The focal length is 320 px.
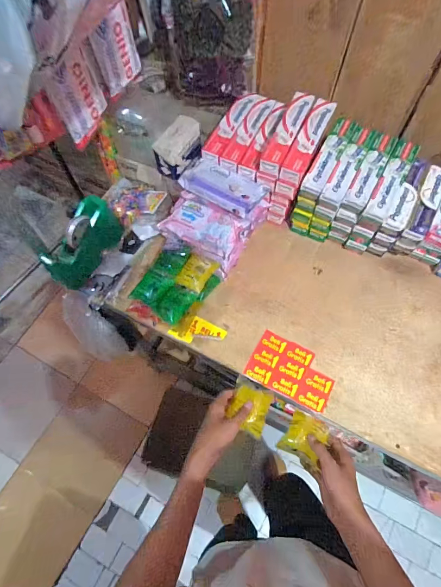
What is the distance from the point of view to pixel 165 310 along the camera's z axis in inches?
26.36

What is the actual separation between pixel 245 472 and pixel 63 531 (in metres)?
0.80

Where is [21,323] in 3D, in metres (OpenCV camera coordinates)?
(-1.015, 0.160, 1.618)

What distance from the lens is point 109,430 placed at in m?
1.43

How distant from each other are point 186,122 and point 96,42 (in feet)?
0.80

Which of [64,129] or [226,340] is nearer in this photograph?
[64,129]

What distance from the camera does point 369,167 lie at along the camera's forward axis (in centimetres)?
72.4

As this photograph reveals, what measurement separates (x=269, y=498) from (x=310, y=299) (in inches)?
35.60

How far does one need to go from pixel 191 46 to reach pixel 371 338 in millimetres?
703

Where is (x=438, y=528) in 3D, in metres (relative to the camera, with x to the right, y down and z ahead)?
(0.841, 0.909, 1.159)

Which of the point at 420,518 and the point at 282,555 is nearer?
the point at 282,555

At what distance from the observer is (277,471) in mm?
1205

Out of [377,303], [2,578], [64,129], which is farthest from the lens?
[2,578]

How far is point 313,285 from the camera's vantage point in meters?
0.76

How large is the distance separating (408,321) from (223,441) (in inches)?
19.57

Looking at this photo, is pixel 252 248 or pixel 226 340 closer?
pixel 226 340

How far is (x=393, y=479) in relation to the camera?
3.479ft

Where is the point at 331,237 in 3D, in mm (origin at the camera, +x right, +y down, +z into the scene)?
(270, -131, 801)

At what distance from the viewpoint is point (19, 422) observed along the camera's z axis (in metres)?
1.58

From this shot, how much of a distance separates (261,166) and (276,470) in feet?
3.62

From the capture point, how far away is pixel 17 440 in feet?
5.11

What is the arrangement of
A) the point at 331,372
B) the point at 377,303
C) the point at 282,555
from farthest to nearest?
the point at 377,303
the point at 331,372
the point at 282,555

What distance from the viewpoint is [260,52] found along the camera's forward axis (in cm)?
83.3
